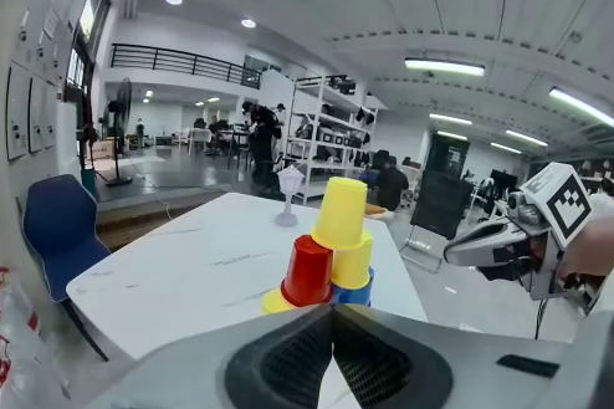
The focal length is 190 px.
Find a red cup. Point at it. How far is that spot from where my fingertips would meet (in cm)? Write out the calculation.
Where the fingertips would meet: pixel (343, 299), depth ≈ 11.0 cm
Red cup: pixel (306, 285), depth ≈ 21.8 cm
Forward = object depth - fingertip depth = 21.8 - 11.0 = 10.8 cm
Right of the fingertips ≈ -3.7 cm
Down from the fingertips ≈ 3.4 cm
Total distance = sqrt(forward^2 + right^2 + down^2) = sqrt(10.8^2 + (-3.7)^2 + 3.4^2) = 11.9 cm
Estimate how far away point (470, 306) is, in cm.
139.5
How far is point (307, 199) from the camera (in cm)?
320.1
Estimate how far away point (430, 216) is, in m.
1.797
